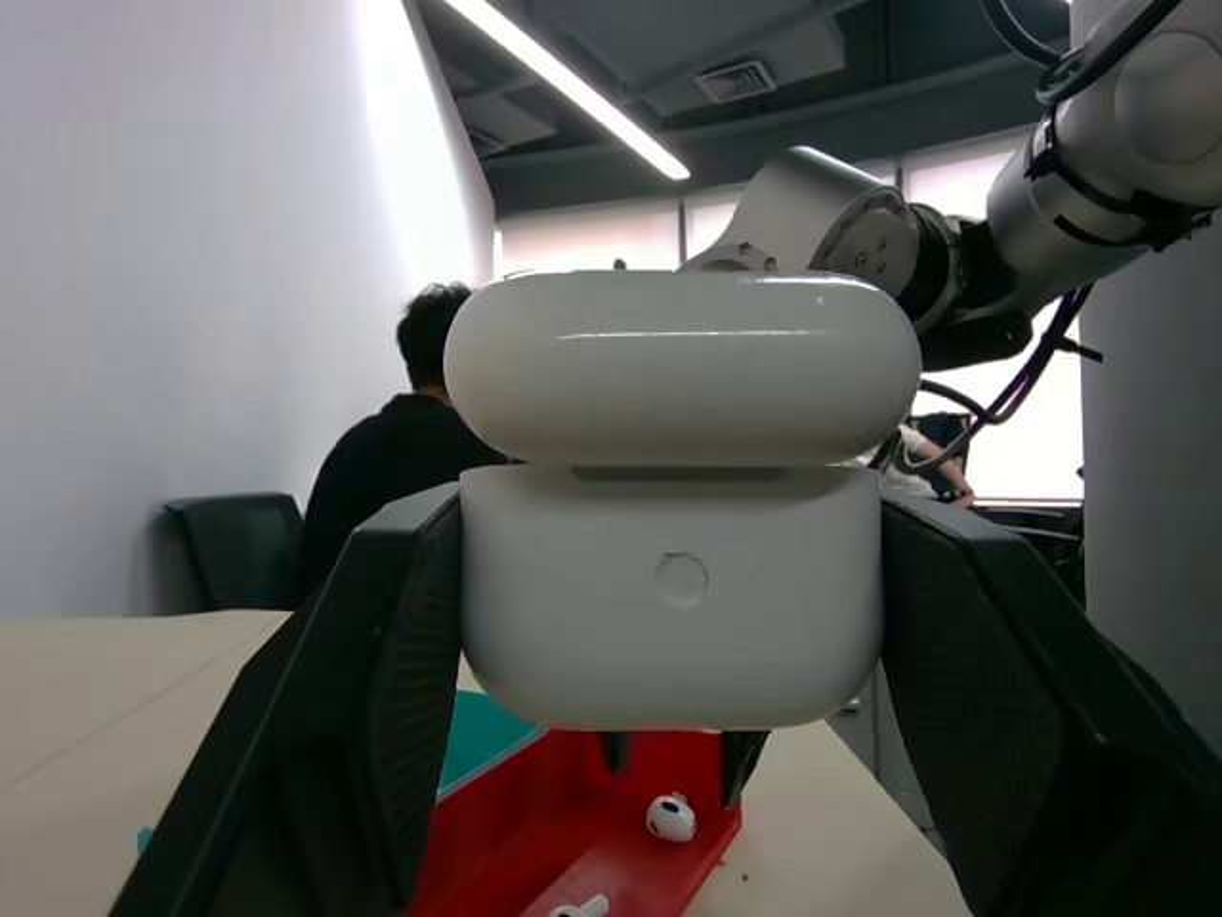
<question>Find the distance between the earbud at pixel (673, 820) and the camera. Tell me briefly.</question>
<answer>Along the camera's viewing axis, the earbud at pixel (673, 820) is 29.8cm out.</answer>
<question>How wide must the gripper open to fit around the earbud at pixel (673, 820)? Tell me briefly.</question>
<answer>To grasp the earbud at pixel (673, 820), the gripper must open about 1.9cm.</answer>
